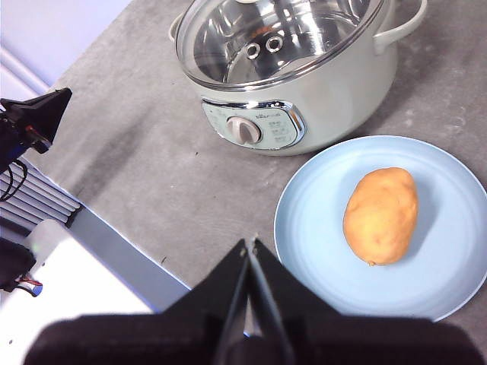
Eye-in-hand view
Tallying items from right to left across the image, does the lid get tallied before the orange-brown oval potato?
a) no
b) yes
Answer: a) no
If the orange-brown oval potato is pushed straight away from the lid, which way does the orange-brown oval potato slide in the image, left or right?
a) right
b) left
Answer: a) right
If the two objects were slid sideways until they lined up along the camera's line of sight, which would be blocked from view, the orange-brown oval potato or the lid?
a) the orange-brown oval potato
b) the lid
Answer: b) the lid
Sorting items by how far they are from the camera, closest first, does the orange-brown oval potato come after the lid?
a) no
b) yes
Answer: a) no
